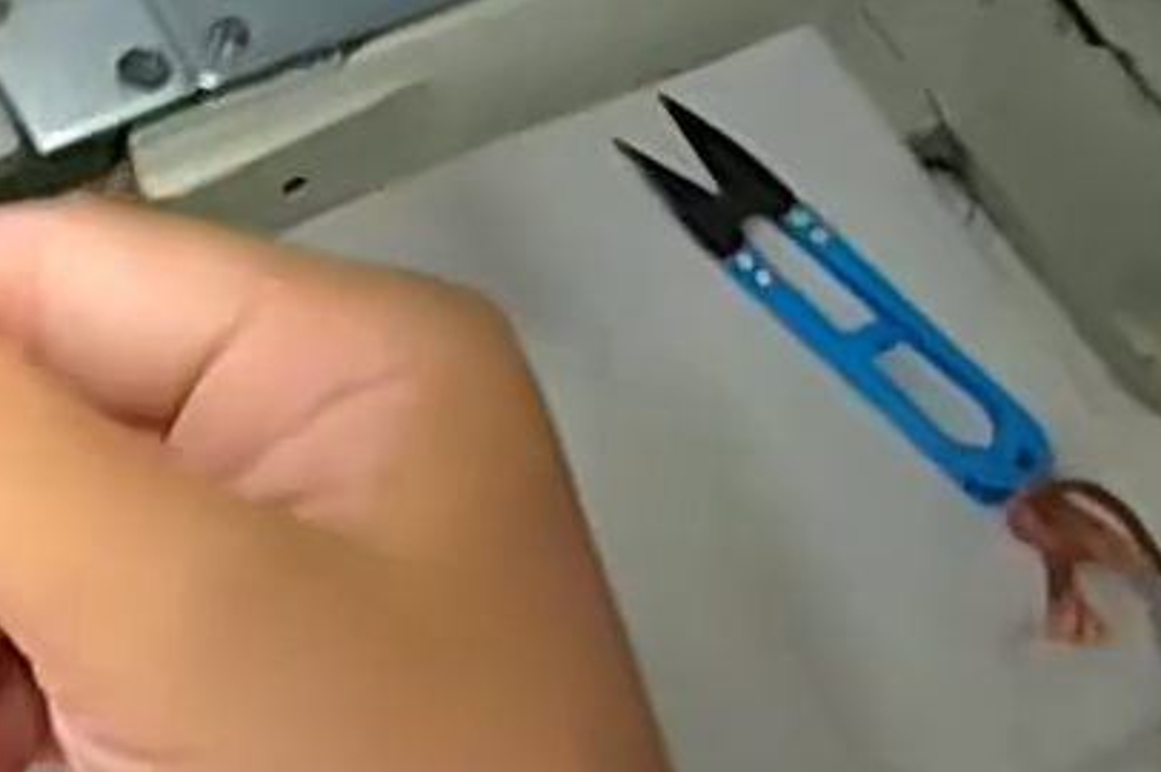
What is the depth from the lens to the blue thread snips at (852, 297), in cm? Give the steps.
Edges: (661, 104), (1053, 472)
True size across the line of sight ≈ 10.2 cm
Size in the image = √((1053 - 661)² + (472 - 104)²) = 538 px
Focal length ≈ 1950 px
Depth = focal length × true size / size in the image = 1950 × 10.2 / 538 = 37.0 cm
